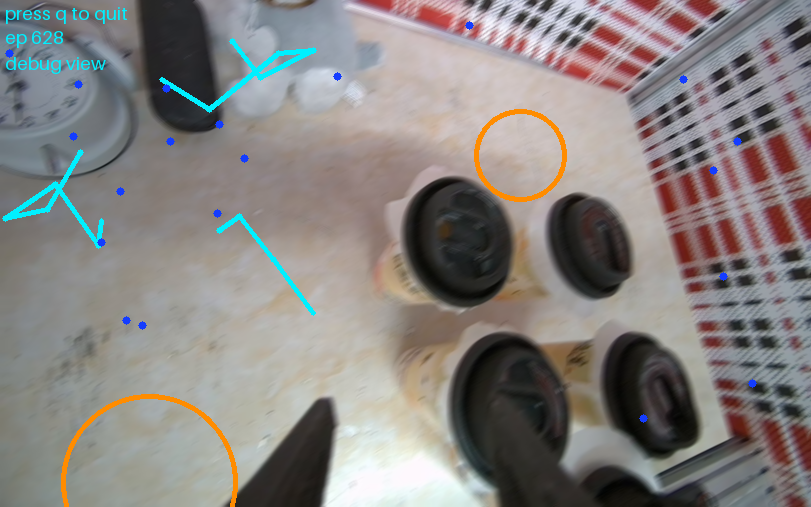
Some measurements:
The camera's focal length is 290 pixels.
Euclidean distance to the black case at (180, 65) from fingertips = 392 mm
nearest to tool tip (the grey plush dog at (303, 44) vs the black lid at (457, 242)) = the black lid
